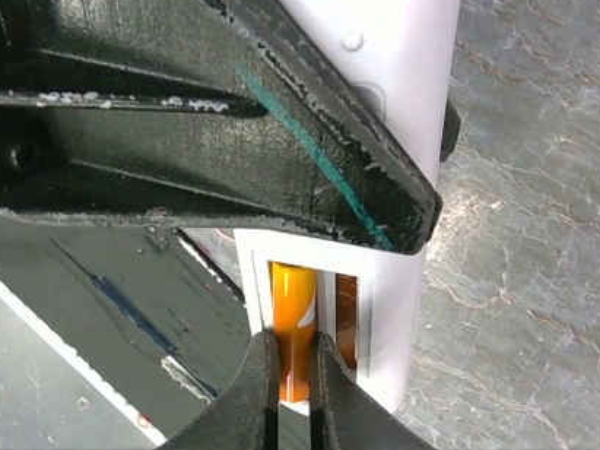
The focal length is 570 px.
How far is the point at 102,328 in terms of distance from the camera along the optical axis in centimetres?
33.1

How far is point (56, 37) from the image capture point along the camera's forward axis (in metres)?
0.093

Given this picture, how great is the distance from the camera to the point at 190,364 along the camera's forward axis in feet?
1.057

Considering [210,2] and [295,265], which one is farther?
[295,265]

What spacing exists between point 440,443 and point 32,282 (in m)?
0.250

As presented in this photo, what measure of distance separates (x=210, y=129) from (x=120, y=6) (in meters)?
0.022

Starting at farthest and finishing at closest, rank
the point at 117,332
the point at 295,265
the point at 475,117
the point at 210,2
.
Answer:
the point at 117,332 → the point at 475,117 → the point at 295,265 → the point at 210,2

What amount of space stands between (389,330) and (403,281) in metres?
0.015

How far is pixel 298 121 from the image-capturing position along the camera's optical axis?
0.090 metres

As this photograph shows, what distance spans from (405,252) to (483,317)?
17.6 cm

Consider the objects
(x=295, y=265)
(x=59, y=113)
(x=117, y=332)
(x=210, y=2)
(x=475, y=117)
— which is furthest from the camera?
(x=117, y=332)

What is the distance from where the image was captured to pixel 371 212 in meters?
0.097

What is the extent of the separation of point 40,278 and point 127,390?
0.085 m

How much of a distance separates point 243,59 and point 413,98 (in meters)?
0.028

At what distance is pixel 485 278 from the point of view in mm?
254

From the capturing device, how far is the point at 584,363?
25.3 centimetres

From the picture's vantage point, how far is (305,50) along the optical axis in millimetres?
85

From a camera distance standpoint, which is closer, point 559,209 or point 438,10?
point 438,10

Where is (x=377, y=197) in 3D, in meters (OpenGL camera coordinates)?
(0.013, 0.004, -0.095)

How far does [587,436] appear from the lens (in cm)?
26.5

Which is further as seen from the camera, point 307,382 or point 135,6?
point 307,382

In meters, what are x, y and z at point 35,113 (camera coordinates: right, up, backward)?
(-0.047, 0.020, -0.103)

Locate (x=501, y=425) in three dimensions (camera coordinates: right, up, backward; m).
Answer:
(0.101, -0.100, -0.277)
